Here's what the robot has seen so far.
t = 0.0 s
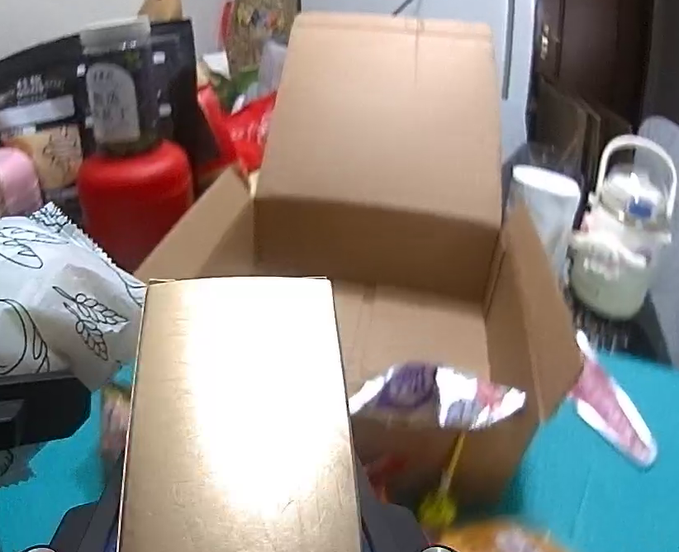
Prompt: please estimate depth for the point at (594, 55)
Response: 321.7 cm

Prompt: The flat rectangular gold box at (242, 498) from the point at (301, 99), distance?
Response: 46.8 cm

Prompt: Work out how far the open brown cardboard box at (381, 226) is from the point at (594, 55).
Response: 371.8 cm

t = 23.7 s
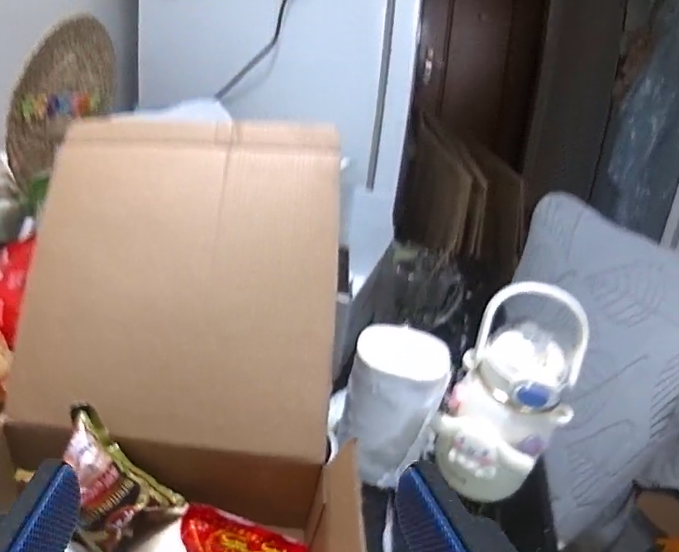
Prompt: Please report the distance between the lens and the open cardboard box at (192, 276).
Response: 34.4 cm

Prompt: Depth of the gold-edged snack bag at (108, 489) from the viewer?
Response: 26.7 cm

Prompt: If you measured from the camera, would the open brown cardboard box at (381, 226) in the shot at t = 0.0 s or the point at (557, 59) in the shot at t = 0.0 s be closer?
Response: the open brown cardboard box at (381, 226) in the shot at t = 0.0 s

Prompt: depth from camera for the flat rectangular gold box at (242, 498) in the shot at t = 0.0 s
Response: 8.9 cm

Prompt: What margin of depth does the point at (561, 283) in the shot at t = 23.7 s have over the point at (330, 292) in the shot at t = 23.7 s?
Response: 32.9 cm

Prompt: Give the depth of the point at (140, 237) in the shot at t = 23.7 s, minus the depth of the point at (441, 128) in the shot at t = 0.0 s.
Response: -13.2 cm

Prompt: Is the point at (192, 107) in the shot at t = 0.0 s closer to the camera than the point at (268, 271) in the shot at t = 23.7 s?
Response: no

